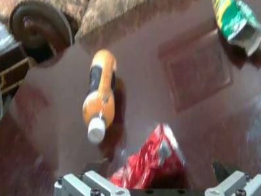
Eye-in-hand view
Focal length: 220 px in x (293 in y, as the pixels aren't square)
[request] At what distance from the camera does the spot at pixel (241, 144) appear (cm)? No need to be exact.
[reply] 29 centimeters
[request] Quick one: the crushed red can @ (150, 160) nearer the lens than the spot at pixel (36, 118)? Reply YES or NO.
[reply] YES
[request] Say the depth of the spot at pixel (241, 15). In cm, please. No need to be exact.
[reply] 42 centimeters
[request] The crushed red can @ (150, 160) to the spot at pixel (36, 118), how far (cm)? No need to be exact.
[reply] 44 centimeters
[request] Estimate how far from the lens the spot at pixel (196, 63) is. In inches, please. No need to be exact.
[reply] 18 inches
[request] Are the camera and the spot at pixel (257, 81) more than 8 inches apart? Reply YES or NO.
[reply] YES
